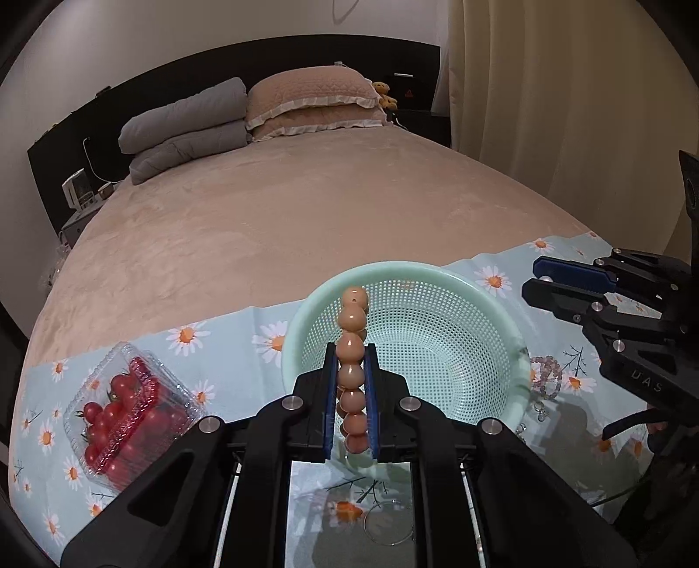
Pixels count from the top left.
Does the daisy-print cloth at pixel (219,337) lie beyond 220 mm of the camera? Yes.
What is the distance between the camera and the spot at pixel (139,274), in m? 0.399 m from the camera.
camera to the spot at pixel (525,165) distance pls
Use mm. I'd say 1067 mm.
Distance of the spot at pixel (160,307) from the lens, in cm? I'd estimate 33.5 cm.
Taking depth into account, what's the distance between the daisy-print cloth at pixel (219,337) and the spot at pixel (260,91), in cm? I'd say 126.7 cm.
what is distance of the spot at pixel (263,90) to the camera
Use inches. 39.9 in from the camera.
